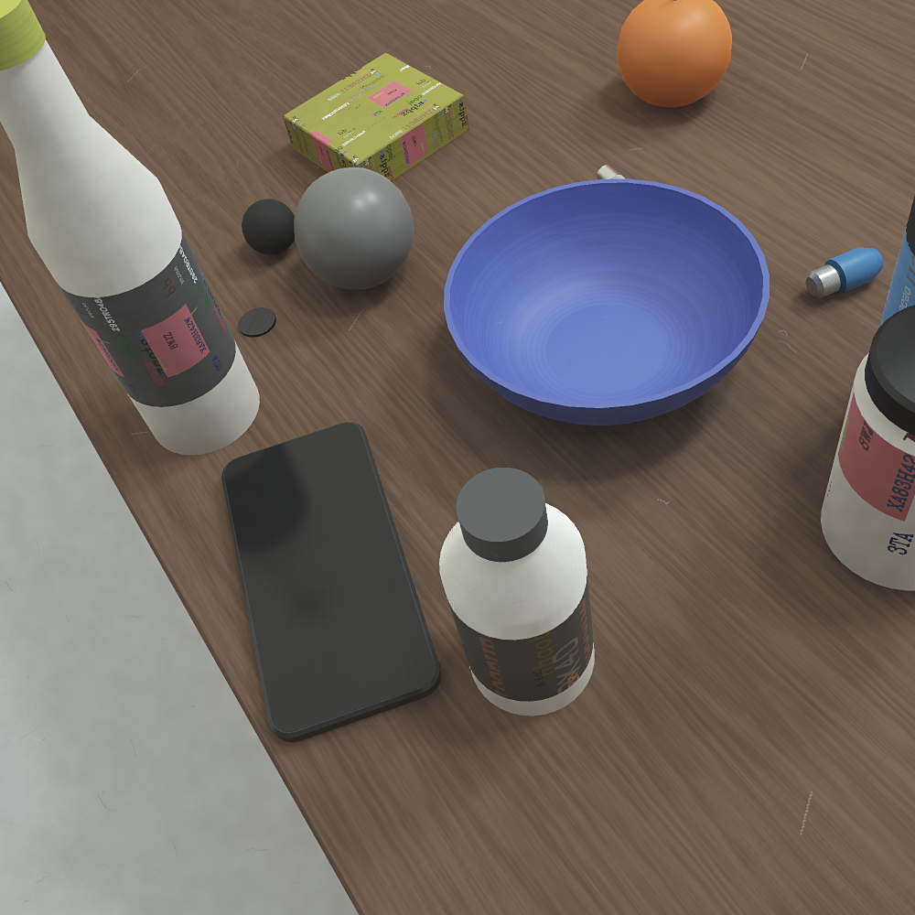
Question: Find the real distance, not the image one, between the plug at (845, 272) and the spot at (498, 280). No need to be exact. Don't use digits.
Answer: eighteen centimetres

Question: I want to know how far the ball at (353, 228) is from the camera. No need to be exact. Don't use digits.
Answer: fifty-three centimetres

Question: what is distance between the ball at (353, 228) and the phone at (326, 584)
No need to be exact. Don't use digits.
Answer: nineteen centimetres

Question: 27 centimetres: is the plug at (845, 272) farther than that from the camera? (yes/no)
Answer: yes

Question: The phone at (326, 584) closer than 30 centimetres to the lens? (yes/no)
Answer: no

Question: How far is the spot at (47, 464) from where the picture was taken? No need to be exact. Don't use digits.
Answer: one hundred thirty-nine centimetres

